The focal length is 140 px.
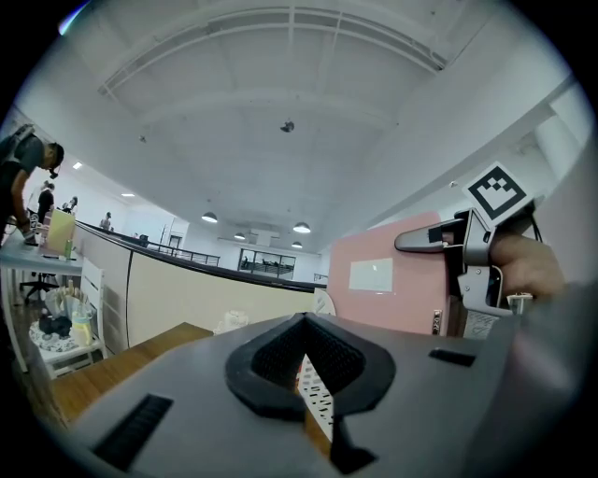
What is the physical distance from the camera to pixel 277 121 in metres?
2.12

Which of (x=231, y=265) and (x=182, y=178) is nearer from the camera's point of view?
(x=182, y=178)

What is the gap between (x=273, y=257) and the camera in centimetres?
697.8

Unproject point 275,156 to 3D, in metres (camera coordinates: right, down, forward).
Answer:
(-0.595, -1.953, 2.956)

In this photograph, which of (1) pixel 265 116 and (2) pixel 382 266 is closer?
(2) pixel 382 266

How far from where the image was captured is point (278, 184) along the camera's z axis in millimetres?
3907

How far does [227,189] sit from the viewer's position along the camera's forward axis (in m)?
4.29

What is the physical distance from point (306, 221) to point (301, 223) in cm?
196.6

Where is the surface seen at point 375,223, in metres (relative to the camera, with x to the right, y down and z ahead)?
(1.431, -0.325, 2.526)

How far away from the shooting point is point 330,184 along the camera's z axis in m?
3.66

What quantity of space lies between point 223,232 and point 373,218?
6.99 m

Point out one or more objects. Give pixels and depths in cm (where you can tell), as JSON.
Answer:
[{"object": "pink folder", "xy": [384, 280], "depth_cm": 20.6}, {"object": "file holder", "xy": [317, 401]}]

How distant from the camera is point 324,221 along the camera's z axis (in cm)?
577.8

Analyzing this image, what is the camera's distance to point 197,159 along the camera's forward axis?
119.21 inches

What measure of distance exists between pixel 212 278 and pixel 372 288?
610 mm

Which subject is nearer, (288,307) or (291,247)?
(288,307)

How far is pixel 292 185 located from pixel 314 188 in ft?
2.05

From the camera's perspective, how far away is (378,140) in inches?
82.66
